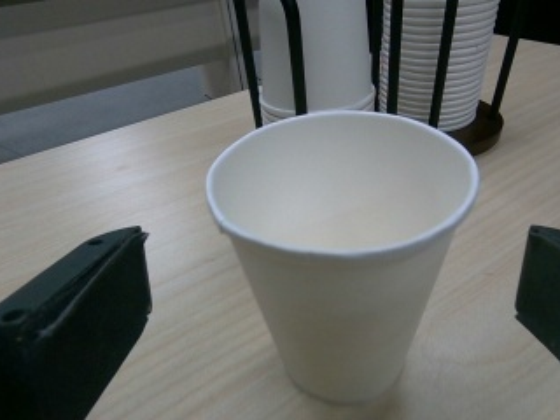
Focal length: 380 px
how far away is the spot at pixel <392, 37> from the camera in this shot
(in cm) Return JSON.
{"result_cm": 20.7}

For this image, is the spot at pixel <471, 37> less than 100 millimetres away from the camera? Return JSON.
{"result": false}

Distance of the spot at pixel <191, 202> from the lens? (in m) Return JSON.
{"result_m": 0.261}

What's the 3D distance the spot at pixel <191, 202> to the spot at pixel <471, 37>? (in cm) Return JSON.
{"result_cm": 21.2}

